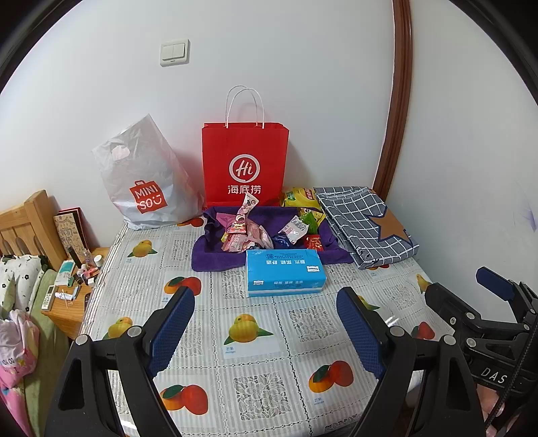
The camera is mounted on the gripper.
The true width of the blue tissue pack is 9 cm.
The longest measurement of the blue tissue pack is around 15 cm.
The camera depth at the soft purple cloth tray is 44 cm.
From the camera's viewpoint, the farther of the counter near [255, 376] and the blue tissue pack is the blue tissue pack.
